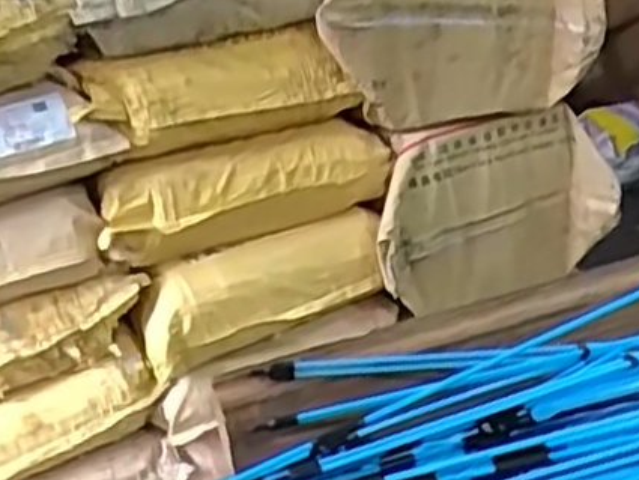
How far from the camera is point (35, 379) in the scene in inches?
53.01

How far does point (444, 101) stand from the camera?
139.9 cm

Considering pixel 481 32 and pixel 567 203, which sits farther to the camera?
pixel 567 203

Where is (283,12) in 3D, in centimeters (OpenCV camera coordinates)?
(-4.9, -31.2, 134.6)

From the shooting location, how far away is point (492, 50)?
140.2 cm

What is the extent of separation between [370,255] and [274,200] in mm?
199

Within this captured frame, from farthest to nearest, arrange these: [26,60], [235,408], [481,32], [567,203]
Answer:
[567,203], [481,32], [26,60], [235,408]

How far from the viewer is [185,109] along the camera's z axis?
1.28 metres

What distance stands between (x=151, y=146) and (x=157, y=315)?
0.23m

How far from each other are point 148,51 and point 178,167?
0.16 m

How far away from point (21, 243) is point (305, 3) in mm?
501

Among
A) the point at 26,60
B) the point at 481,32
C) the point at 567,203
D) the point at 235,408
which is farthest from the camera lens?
the point at 567,203

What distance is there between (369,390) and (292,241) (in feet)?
3.37

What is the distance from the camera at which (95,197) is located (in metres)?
1.34

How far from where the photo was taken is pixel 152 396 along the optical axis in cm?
138.5

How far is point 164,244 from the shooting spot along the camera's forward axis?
1354 millimetres

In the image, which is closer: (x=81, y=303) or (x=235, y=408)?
(x=235, y=408)

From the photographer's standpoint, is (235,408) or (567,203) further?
(567,203)

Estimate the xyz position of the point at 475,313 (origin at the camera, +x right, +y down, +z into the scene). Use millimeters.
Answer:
(72, 34, 451)

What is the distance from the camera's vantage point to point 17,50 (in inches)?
47.35

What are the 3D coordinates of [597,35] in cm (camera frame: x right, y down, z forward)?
(39.3, -28.9, 136.9)

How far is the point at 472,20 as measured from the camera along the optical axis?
1.38m

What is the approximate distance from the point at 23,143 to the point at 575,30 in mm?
770
